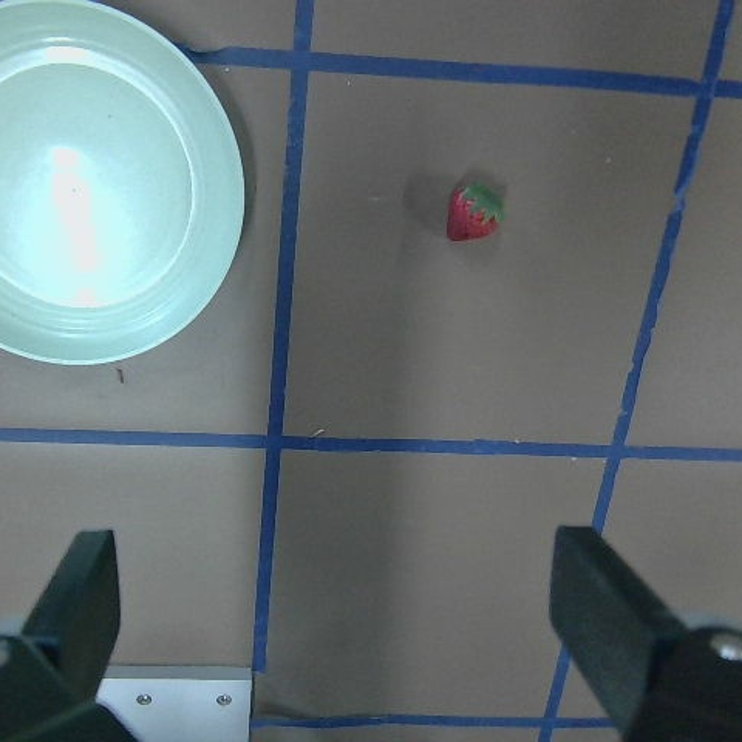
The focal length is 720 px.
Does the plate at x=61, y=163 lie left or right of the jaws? Left, that's it.
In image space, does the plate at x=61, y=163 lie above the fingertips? Yes.
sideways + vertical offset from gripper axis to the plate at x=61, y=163 It's 5.6 in left and 4.0 in up.
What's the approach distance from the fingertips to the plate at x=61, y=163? Still 10.7 in.
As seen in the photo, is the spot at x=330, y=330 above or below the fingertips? In the photo, the spot at x=330, y=330 is above the fingertips.
